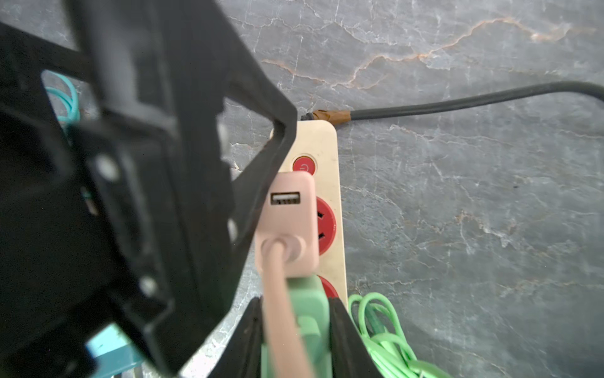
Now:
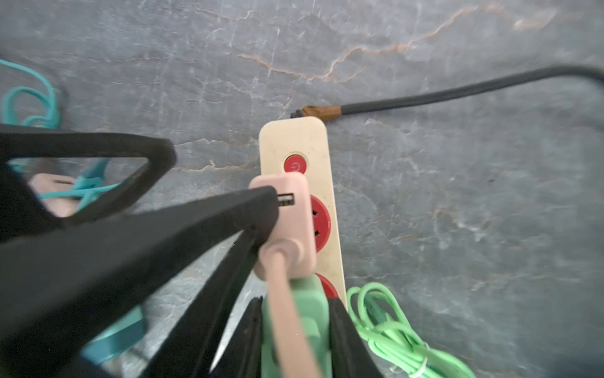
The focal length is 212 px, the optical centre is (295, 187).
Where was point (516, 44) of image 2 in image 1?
[533, 55]
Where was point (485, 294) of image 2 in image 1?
[514, 300]
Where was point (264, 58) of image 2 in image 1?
[288, 64]
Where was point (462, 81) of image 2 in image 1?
[482, 90]
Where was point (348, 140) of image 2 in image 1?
[373, 145]
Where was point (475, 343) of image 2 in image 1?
[506, 351]
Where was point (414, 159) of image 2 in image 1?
[438, 165]
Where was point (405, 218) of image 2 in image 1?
[431, 223]
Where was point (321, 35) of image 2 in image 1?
[344, 43]
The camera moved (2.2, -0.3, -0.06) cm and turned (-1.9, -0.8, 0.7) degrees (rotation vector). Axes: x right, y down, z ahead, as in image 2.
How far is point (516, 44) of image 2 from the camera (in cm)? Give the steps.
In image 1: (533, 55)
Lens distortion: small, but non-square pixels can throw off triangulation
Estimated depth ≈ 17.1 cm
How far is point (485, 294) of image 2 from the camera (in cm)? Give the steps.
In image 1: (514, 300)
Lens distortion: small, but non-square pixels can throw off triangulation
Estimated depth ≈ 14.6 cm
